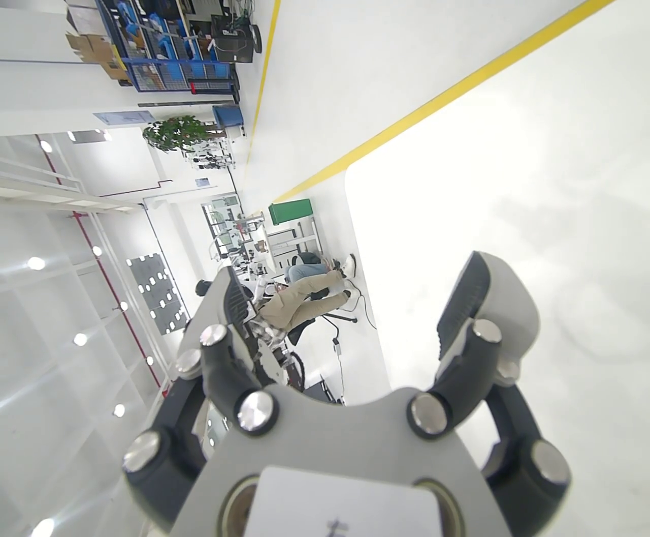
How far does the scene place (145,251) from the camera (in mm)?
5995

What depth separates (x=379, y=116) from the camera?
129.0 cm

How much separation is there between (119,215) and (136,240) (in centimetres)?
73.2

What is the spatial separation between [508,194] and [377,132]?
1308mm

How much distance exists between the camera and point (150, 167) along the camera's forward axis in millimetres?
5927

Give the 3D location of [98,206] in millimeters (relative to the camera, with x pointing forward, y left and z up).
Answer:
(5394, 5870, 1057)

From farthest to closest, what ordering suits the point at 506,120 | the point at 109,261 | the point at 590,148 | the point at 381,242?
1. the point at 109,261
2. the point at 381,242
3. the point at 506,120
4. the point at 590,148

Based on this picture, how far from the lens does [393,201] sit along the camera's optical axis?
37.1 centimetres

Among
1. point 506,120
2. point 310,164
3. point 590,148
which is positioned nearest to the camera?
point 590,148

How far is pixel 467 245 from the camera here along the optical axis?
271 millimetres

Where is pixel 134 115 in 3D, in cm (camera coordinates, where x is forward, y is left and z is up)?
(419.7, 389.9, 251.8)

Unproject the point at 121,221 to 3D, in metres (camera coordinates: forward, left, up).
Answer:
(5.839, 5.763, 0.751)

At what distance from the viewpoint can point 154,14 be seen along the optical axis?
313.7 centimetres

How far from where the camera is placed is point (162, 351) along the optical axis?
619.3 cm

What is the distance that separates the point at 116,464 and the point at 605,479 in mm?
7512

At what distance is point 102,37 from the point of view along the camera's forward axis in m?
3.219

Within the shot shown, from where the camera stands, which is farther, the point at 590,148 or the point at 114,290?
the point at 114,290

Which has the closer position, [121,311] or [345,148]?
[345,148]

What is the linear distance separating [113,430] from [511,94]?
7586mm

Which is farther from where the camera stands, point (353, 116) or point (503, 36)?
point (353, 116)

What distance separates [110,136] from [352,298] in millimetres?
7241

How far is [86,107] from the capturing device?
372.1cm

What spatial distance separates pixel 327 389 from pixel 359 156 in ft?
17.540
